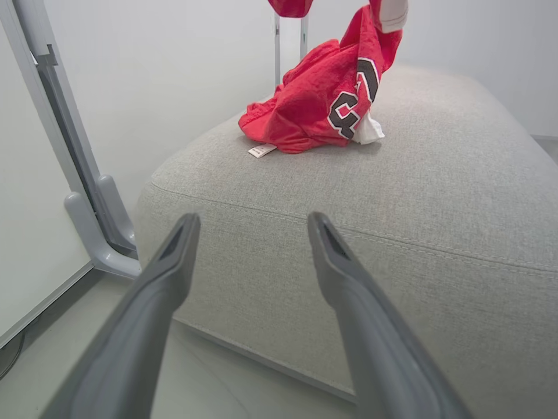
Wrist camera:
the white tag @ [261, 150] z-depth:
36.5 cm
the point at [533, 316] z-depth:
22.8 cm
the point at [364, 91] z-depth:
31.9 cm
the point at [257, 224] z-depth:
30.1 cm
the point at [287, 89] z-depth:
34.1 cm
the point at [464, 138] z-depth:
37.1 cm
